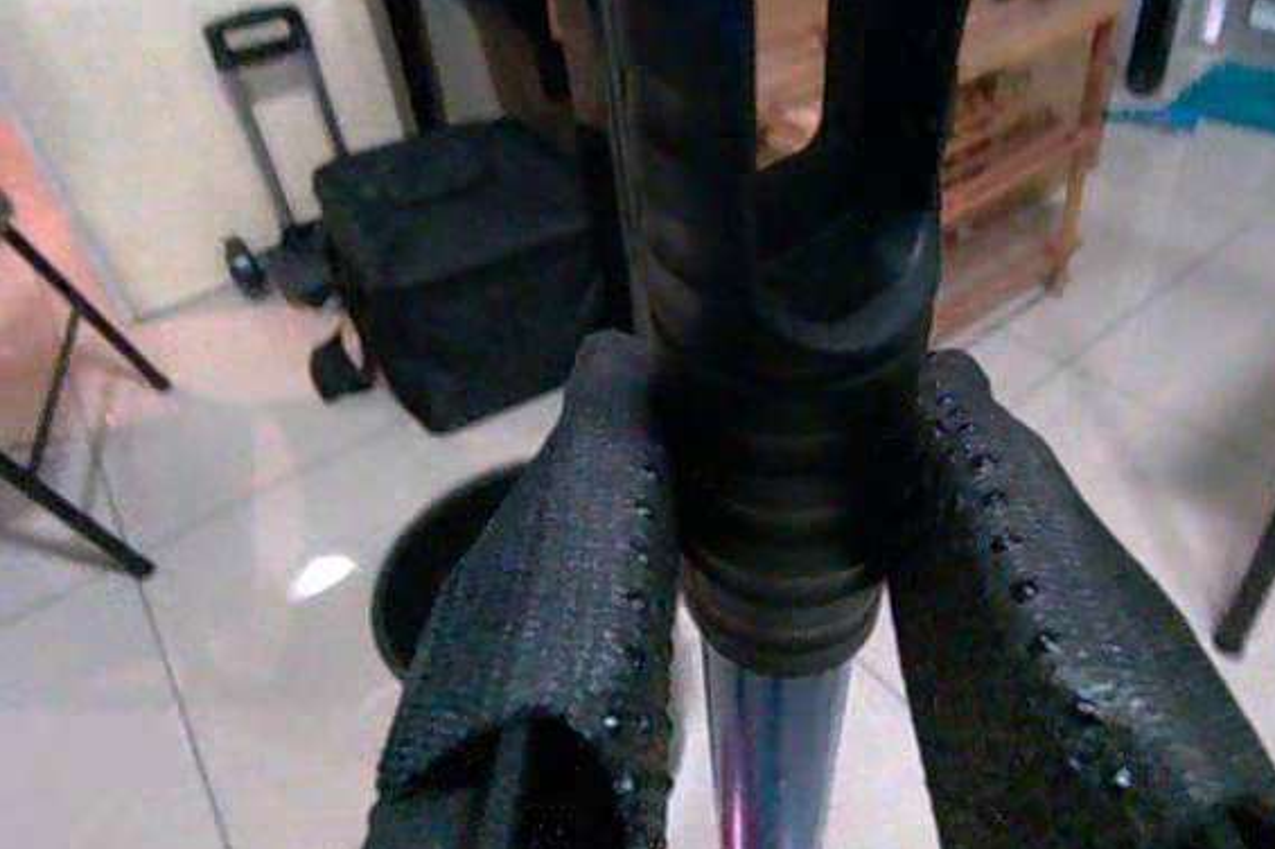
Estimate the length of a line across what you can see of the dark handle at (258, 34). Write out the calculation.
Real span ≈ 14.0 cm
Edges: (210, 49), (303, 21)
Apparent span = √((303 - 210)² + (49 - 21)²) = 97 px
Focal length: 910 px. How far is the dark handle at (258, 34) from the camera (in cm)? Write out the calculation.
Distance from the camera = focal length × real span / apparent span = 910 × 14.0 / 97 = 131.3 cm
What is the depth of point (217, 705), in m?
0.921
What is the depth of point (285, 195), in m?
1.525
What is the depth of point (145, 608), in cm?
102.1
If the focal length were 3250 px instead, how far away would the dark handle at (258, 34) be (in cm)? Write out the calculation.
Distance from the camera = focal length × real span / apparent span = 3250 × 14.0 / 97 = 469.1 cm
